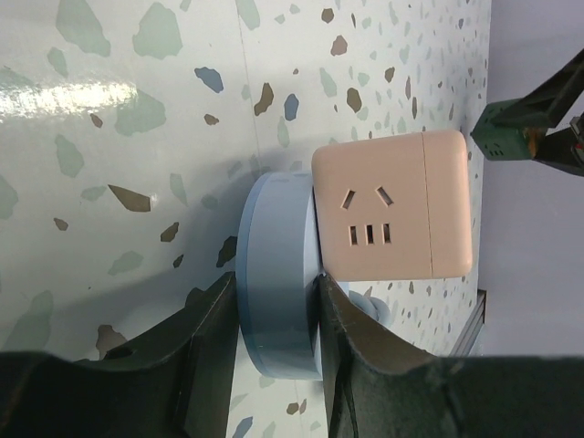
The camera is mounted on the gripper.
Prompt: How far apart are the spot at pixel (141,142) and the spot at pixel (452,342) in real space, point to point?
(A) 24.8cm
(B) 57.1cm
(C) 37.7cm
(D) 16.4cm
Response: B

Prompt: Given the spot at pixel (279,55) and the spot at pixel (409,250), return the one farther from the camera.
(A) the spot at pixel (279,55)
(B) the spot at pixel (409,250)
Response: A

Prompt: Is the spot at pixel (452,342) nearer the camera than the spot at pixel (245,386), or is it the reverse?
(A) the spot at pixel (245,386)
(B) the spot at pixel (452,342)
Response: A

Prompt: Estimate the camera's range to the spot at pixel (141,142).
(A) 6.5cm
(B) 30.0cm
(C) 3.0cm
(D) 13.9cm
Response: D

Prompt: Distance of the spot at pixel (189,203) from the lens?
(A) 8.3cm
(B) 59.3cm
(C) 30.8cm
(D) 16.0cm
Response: D

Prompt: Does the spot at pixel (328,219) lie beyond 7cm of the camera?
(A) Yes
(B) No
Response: A

